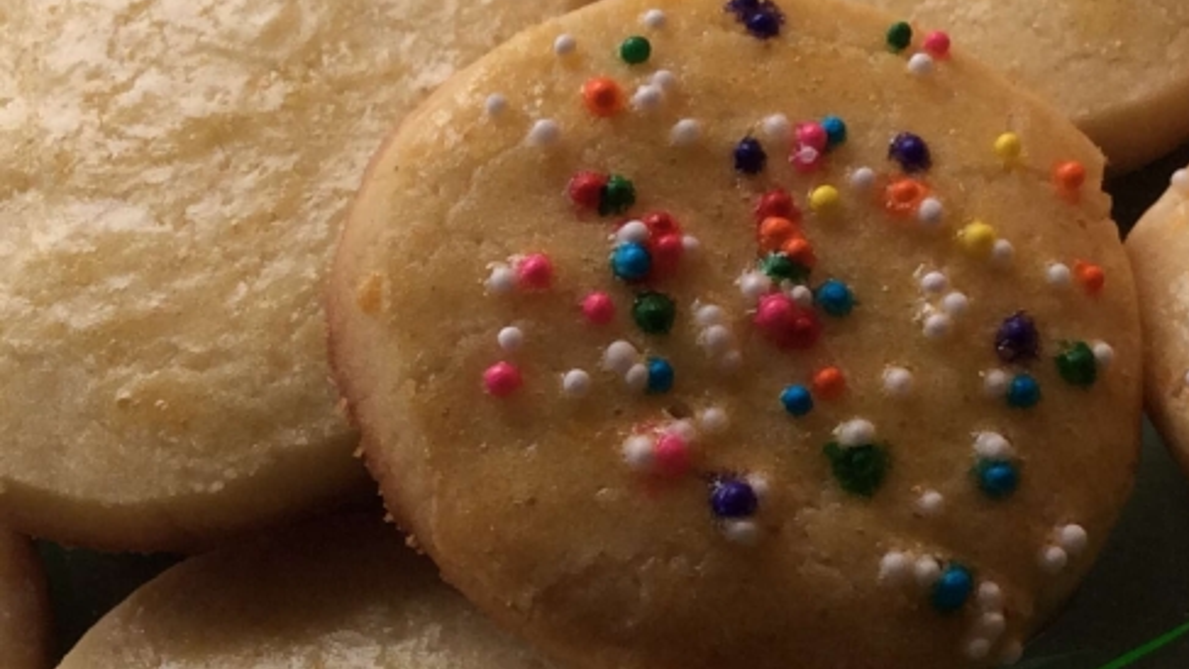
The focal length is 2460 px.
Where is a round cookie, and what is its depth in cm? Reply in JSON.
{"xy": [748, 347], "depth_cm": 18.4}
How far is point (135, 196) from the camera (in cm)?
19.5
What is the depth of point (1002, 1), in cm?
20.4
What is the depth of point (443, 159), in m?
0.184
